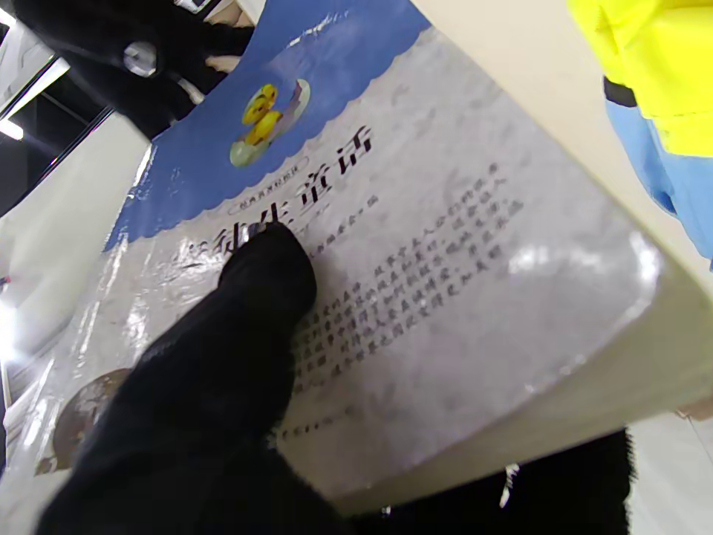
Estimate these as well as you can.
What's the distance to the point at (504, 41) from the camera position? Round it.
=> 39 centimetres.
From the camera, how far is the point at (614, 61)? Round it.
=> 19 centimetres.
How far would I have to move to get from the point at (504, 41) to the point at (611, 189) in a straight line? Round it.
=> 18 centimetres.
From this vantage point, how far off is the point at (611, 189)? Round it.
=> 41 centimetres.
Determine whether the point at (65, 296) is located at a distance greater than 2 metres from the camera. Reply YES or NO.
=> NO.
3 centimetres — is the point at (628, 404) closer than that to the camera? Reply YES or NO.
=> NO.
